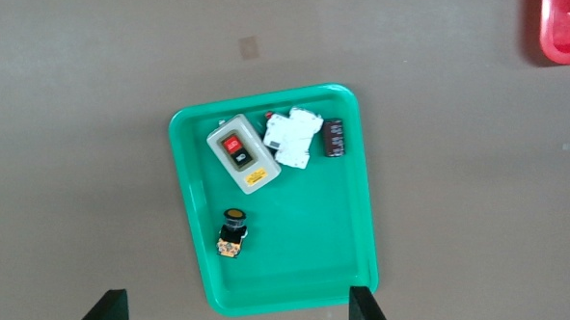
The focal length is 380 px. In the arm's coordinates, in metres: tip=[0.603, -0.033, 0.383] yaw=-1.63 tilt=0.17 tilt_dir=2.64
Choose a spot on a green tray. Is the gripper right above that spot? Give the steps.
Green tray: pixel (310, 243)
Going straight down, the gripper lands at: (275, 136)
Error right in the image ≈ 0.050 m
Error up in the image ≈ -0.174 m
Image right, in the arm's axes = (cos(yaw), sin(yaw)) = (cos(-1.63), sin(-1.63)) = (-0.059, -0.998)
Image up, in the arm's axes = (-sin(yaw), cos(yaw)) = (0.998, -0.059)
Move = error right × image right + error up × image up = 0.050 × (-0.059, -0.998) + (-0.174) × (0.998, -0.059) = (-0.177, -0.040) m
New position = tip + move = (0.603, -0.033) + (-0.177, -0.040) = (0.426, -0.073) m
Distance to move = √((-0.177)² + (-0.040)²) = 0.181 m
Lined up (within 0.02 m)? 0.181 ≥ 0.02, so no
